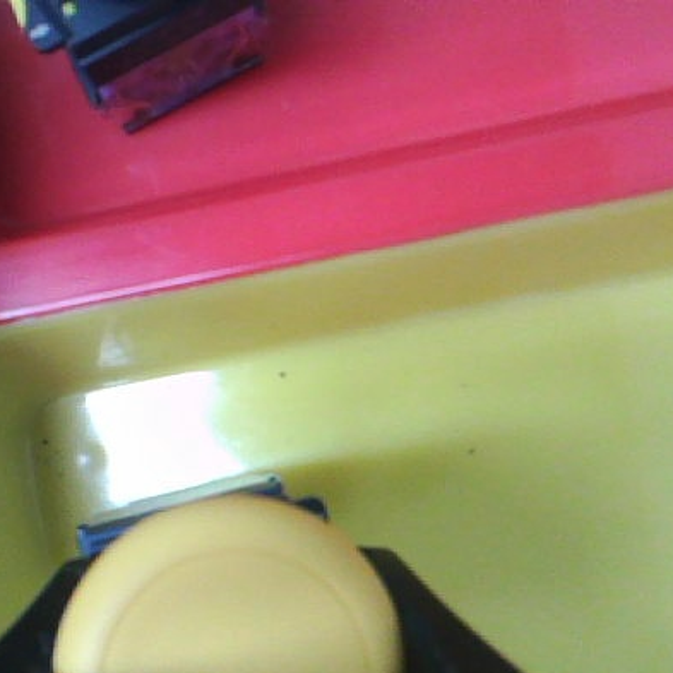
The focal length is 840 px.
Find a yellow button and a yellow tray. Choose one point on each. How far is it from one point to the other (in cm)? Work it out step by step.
Yellow button: at (228, 646), depth ≈ 8.4 cm
Yellow tray: at (528, 406), depth ≈ 17.1 cm
Difference in the image plane ≈ 6.5 cm
Depth difference = 17.1 - 8.4 = 8.7 cm
Total distance = √(difference in the image plane² + depth difference²) = √(6.5² + 8.7²) = 10.9 cm
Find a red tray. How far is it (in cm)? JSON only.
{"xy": [399, 120], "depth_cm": 17.6}
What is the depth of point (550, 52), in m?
0.174
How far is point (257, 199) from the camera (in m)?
0.147
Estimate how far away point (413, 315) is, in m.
0.172
